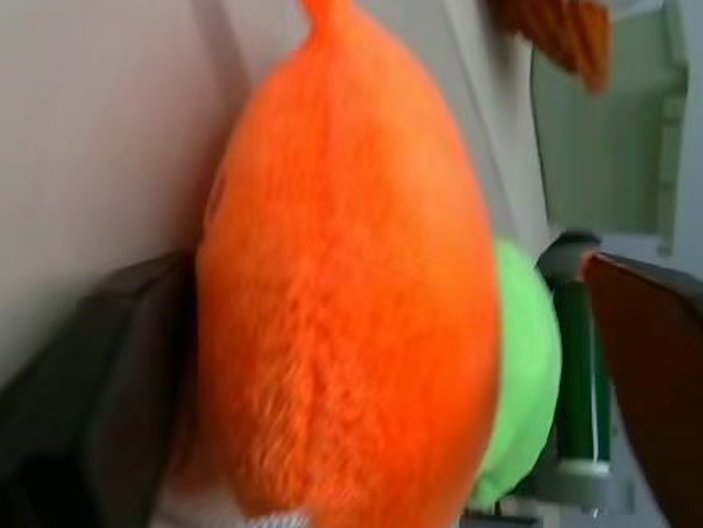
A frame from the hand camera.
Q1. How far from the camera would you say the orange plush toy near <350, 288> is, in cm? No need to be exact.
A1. 8

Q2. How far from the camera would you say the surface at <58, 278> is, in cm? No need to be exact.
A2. 8

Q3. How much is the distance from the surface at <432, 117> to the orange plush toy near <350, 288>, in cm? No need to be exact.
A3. 3

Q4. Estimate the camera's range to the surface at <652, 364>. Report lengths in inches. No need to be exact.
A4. 3

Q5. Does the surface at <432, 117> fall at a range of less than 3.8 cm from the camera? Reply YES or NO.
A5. NO.

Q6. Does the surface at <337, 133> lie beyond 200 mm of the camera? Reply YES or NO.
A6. NO.

